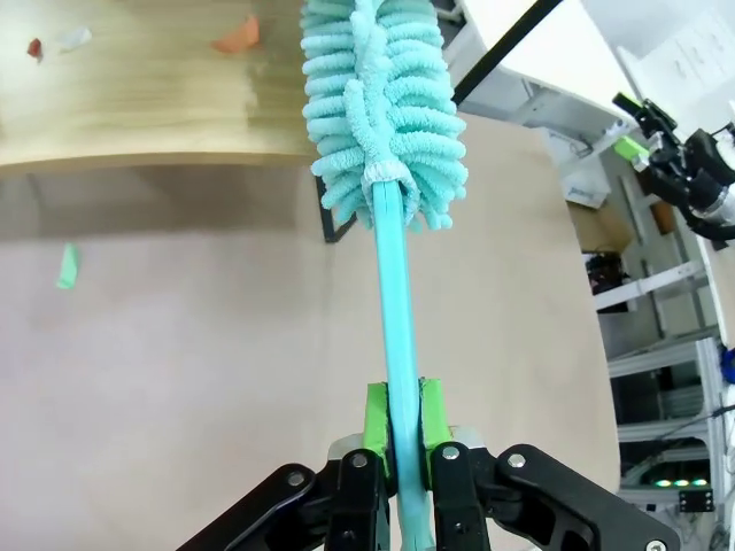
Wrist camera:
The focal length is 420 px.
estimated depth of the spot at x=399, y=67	13.0 cm
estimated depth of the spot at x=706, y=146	35.8 cm
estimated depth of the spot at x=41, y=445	26.3 cm
